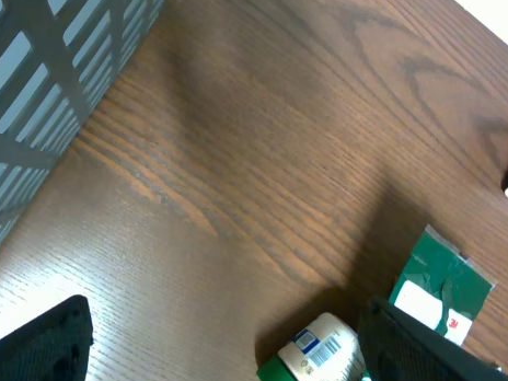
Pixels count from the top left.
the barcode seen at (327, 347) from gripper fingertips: 8.7 inches
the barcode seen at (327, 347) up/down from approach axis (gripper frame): down by 6.4 inches
